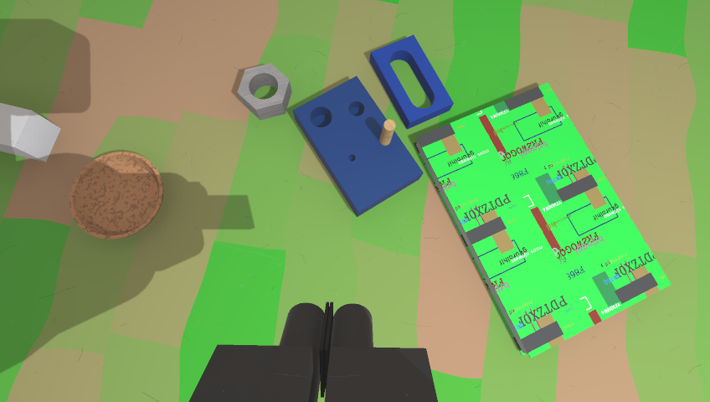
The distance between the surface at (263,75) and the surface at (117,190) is 152 mm.
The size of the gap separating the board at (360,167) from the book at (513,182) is 10 mm.
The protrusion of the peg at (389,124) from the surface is 30 mm.
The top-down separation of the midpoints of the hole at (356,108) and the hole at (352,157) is 44 mm.
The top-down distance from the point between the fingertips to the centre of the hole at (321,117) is 154 mm.
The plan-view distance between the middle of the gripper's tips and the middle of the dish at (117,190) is 193 mm.
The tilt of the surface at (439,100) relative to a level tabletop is 0 degrees.
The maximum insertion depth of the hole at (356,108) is 10 mm.
